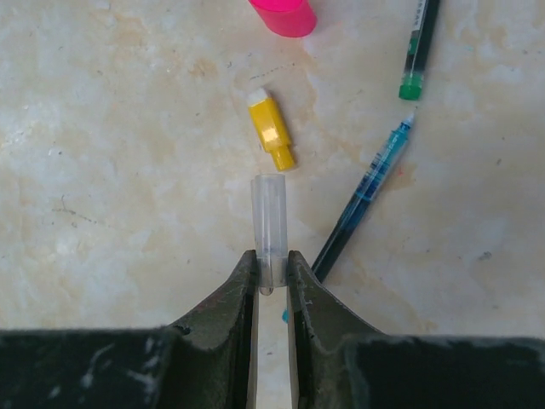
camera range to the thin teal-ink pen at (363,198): 0.174 m
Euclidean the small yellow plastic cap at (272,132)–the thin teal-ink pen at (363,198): 0.054 m
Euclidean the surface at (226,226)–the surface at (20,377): 0.170 m
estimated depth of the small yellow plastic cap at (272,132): 0.178 m
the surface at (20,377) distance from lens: 0.032 m
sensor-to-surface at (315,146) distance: 0.185 m
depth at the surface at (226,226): 0.202 m
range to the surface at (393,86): 0.172 m
